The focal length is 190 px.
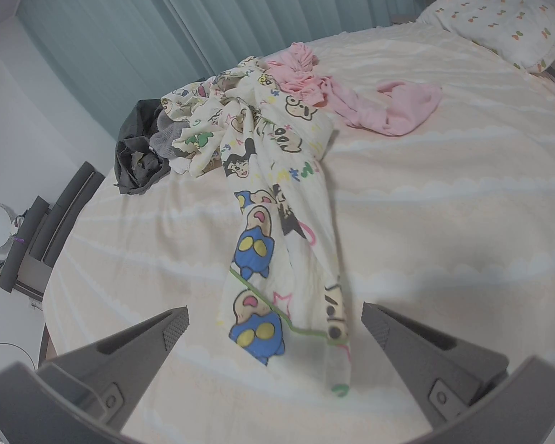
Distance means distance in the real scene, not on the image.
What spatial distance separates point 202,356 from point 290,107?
0.840 ft

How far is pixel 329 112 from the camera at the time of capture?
0.798 feet

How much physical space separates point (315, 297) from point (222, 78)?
36.3 cm

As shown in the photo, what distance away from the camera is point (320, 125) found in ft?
0.623

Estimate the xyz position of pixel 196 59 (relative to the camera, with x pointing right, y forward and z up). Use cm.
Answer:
(-59.5, 102.2, 121.0)

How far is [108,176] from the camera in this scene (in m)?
0.702

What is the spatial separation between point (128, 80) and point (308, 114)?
2046 millimetres

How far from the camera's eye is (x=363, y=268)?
4.93 inches

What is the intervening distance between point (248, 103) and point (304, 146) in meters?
0.158

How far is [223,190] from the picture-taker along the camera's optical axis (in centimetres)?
23.0

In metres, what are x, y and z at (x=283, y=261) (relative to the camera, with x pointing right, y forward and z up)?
(0.005, 0.151, -0.033)

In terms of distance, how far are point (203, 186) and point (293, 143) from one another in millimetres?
162

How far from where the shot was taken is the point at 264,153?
0.169m

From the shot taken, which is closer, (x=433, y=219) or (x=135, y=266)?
(x=433, y=219)

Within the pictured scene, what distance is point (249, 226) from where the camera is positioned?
0.510 ft

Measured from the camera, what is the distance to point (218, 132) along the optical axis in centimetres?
25.1

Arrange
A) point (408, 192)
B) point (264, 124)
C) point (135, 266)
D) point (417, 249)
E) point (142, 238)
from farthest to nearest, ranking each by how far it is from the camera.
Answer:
point (142, 238) → point (135, 266) → point (264, 124) → point (408, 192) → point (417, 249)

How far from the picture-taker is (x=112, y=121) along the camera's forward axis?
1.474 metres

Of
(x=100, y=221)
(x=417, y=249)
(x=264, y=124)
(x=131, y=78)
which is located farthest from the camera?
(x=131, y=78)

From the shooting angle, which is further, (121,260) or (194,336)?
(121,260)

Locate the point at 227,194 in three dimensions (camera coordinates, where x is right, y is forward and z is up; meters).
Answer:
(-0.062, 0.223, 0.034)

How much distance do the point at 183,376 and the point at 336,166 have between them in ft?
0.809

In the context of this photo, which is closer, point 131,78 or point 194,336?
point 194,336
